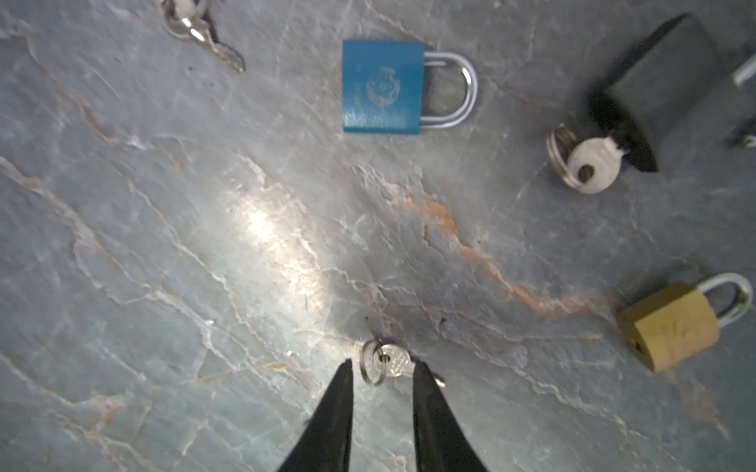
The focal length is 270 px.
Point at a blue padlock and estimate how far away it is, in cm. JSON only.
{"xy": [384, 66], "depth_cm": 7.9}
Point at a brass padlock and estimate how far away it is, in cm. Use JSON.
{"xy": [670, 325], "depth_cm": 9.4}
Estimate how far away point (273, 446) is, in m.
0.121
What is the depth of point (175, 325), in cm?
10.9
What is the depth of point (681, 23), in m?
0.076
